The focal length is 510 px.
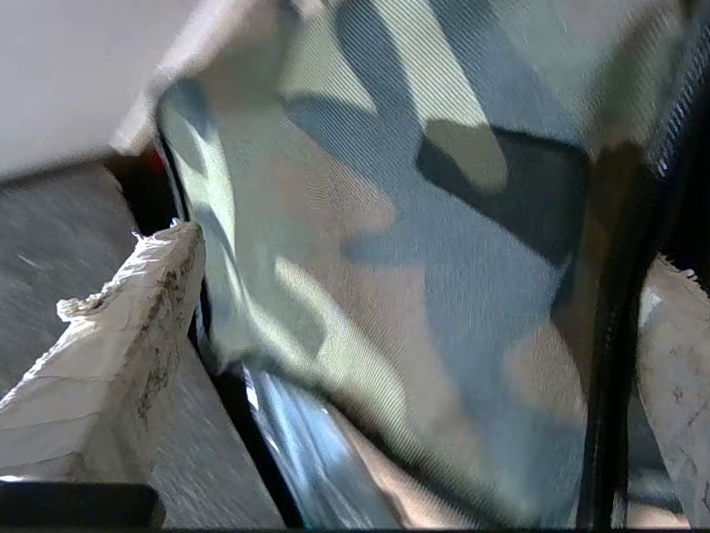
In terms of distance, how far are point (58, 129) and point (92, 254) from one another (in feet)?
0.500

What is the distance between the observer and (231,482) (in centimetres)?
71.0

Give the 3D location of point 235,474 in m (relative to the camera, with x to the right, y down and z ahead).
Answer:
(-0.171, 0.297, 0.718)

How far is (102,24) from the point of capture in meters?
0.389

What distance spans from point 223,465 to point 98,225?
0.365m

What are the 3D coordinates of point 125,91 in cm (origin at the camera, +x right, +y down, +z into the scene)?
(-23.9, -18.2, 52.7)

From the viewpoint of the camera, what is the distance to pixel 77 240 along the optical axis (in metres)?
0.614

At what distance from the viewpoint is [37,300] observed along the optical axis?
57.8 centimetres

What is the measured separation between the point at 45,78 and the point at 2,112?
64mm

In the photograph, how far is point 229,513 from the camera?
0.702m

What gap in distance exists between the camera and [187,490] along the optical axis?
67.2 cm

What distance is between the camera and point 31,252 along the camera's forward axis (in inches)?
22.93

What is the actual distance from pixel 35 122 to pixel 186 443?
1.415 feet

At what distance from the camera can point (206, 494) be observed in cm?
68.7
